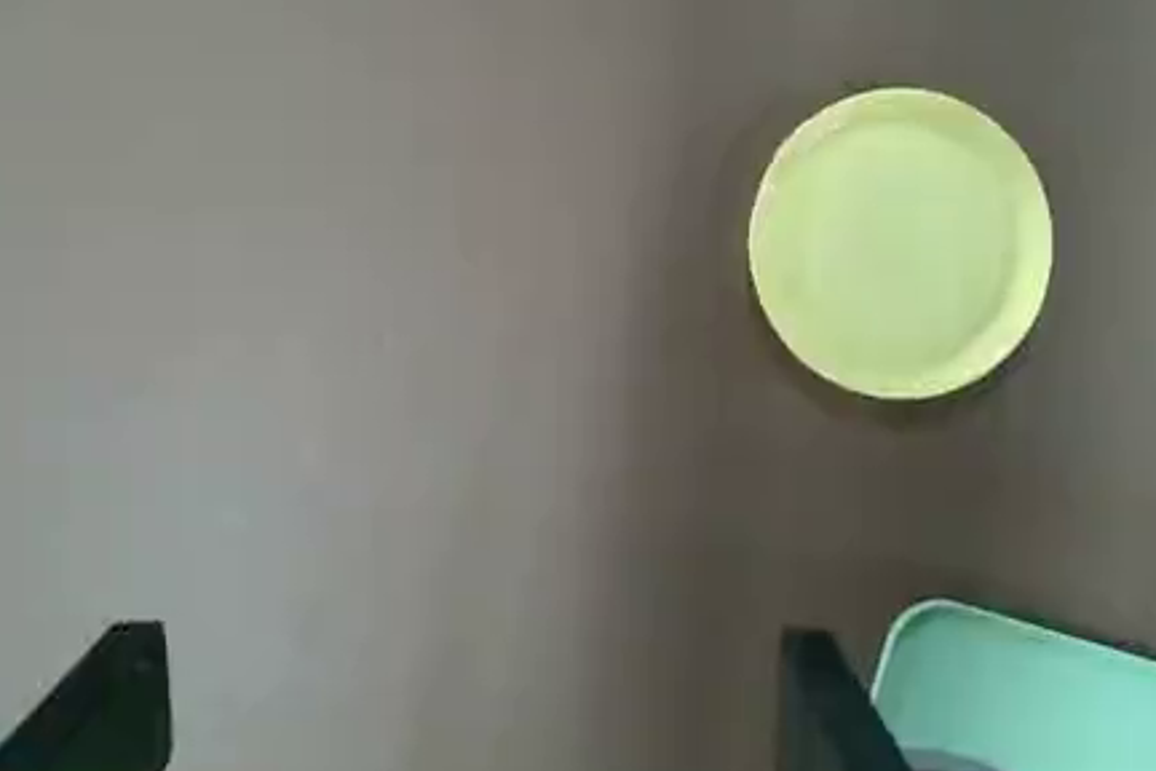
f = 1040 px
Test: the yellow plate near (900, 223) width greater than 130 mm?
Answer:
Yes
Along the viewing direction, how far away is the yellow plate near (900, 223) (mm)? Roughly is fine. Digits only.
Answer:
632
